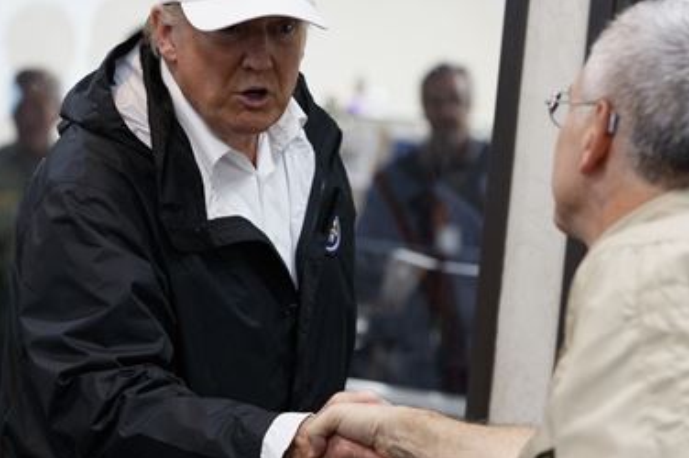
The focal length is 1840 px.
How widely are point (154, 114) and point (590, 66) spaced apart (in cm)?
109

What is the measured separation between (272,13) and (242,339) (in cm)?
53

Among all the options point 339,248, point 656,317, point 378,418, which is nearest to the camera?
point 656,317

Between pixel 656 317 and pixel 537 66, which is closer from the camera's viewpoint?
pixel 656 317

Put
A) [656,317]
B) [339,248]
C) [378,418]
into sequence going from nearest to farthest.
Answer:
[656,317] < [378,418] < [339,248]

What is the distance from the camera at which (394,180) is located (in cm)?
826

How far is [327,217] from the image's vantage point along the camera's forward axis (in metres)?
3.21

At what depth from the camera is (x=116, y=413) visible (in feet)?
9.18

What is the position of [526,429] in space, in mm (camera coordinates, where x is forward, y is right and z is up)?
(2406, 237, -261)

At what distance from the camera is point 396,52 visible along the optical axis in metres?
9.86

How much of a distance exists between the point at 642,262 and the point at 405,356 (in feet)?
19.6

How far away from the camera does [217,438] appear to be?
276cm

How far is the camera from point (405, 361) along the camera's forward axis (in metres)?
7.80

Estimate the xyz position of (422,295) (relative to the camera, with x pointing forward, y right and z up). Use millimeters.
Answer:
(8109, 342, -294)

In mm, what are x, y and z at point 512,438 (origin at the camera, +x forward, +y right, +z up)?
(2366, 214, -269)

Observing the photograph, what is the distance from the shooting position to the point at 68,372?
2829mm

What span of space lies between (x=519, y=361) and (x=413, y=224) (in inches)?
176

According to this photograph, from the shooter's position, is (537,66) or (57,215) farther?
(537,66)

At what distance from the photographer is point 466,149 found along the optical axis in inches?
306

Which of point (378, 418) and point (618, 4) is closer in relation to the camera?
point (378, 418)

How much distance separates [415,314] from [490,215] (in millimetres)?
4238

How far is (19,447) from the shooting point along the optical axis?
9.82 feet

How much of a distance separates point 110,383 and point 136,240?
249 mm
